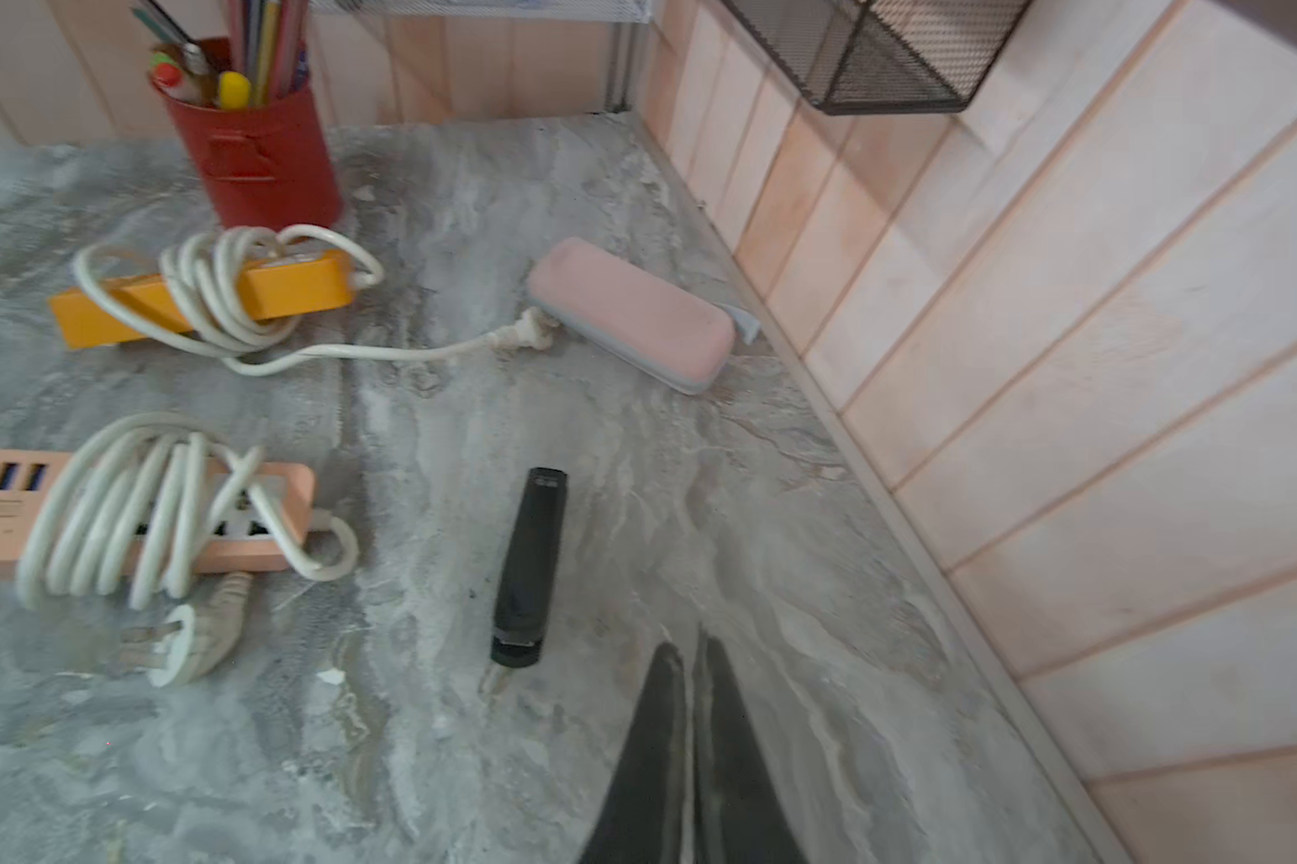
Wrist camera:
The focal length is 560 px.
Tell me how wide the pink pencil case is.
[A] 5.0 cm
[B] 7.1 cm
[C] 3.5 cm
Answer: [B]
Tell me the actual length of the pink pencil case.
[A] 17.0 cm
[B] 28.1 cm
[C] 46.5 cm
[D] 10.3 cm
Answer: [A]
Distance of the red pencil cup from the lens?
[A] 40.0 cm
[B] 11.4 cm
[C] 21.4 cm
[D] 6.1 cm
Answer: [A]
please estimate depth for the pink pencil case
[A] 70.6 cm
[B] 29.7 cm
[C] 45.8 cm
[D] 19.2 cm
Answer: [C]
